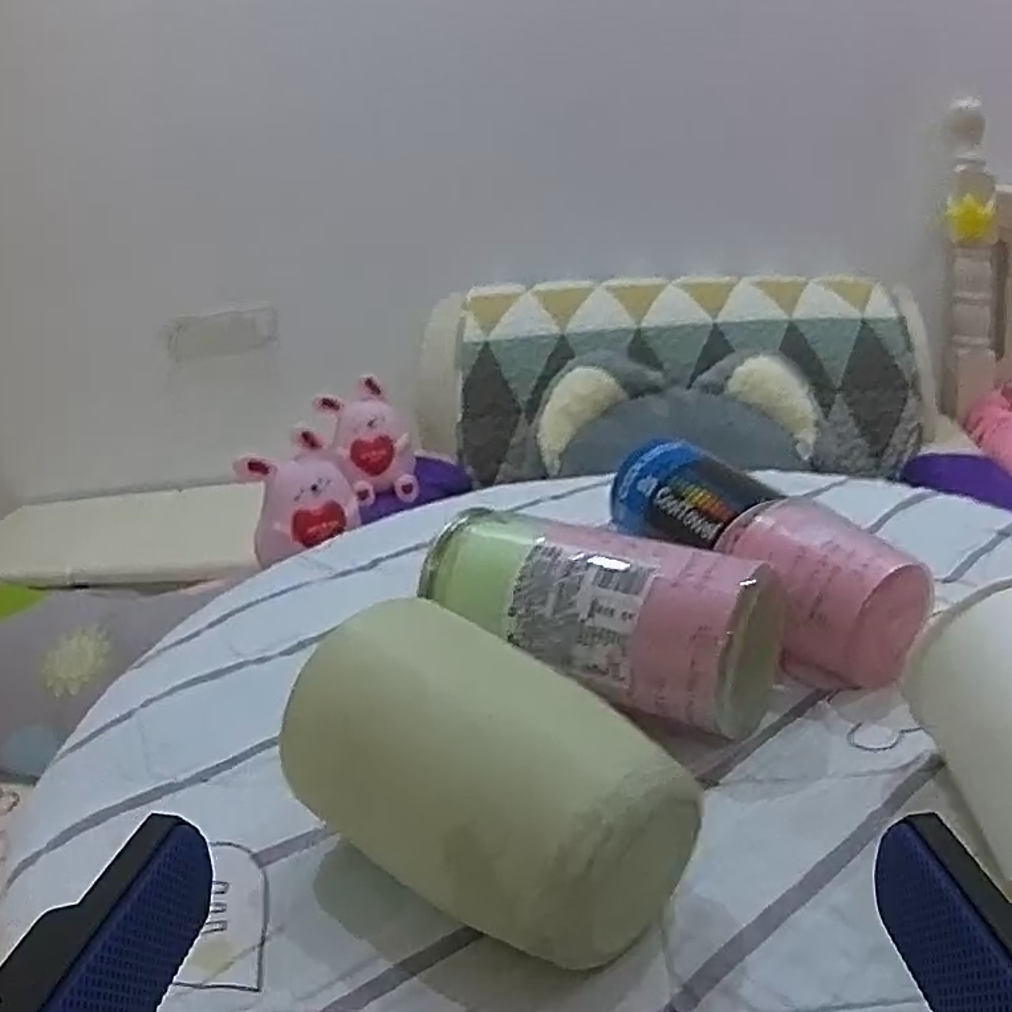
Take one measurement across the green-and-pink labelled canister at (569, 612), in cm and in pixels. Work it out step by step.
Real size ≈ 14.2 cm
Endpoints: (420, 580), (780, 659)
Size in pixels = √((780 - 420)² + (659 - 580)²) = 369 px
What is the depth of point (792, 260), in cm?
117.9
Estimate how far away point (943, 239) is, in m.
1.116
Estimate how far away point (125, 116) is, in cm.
119.8
